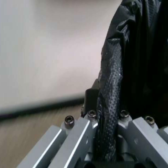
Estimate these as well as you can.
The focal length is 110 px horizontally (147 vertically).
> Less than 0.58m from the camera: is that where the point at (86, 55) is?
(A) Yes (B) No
A
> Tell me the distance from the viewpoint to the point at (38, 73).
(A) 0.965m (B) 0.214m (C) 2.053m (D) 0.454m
D
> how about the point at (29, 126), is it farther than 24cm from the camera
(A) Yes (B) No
A
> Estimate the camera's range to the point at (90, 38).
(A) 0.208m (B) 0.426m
B
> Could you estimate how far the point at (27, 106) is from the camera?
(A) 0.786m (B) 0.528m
B
